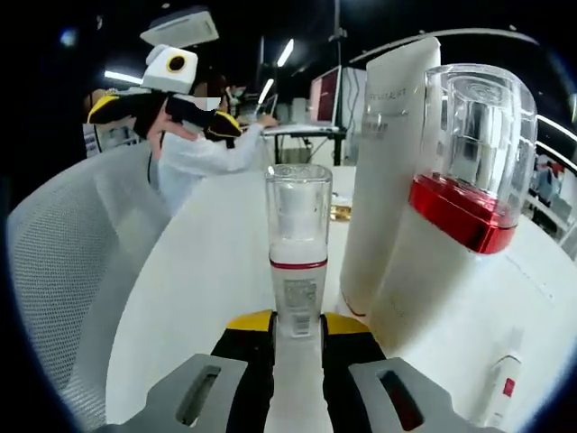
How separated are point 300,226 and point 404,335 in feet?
0.21

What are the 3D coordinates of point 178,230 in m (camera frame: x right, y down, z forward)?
(-0.198, 0.010, 0.264)

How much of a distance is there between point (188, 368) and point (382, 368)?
69 mm

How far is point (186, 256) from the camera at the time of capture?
21.0 centimetres

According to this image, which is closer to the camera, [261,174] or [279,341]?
[279,341]

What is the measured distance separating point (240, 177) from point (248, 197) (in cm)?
17.0

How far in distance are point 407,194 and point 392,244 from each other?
0.074ft

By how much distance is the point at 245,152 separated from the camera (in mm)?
683

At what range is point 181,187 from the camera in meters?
0.58

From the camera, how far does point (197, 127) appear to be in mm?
201

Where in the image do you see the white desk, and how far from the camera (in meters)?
[207, 289], 0.169 meters

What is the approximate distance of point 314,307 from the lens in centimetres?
9.8

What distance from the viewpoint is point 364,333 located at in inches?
3.11

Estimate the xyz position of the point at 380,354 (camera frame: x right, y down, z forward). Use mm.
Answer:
(33, 54, 61)

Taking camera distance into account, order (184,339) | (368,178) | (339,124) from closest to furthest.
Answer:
(368,178)
(184,339)
(339,124)

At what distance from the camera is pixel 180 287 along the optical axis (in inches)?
6.52

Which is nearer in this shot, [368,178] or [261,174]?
[368,178]

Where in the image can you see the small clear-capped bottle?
[297, 248]

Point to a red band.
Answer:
(510, 386)

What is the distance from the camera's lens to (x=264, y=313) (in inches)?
3.86

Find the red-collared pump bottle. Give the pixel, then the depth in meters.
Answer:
[451, 244], 0.041 meters

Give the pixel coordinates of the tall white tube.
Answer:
[383,171]
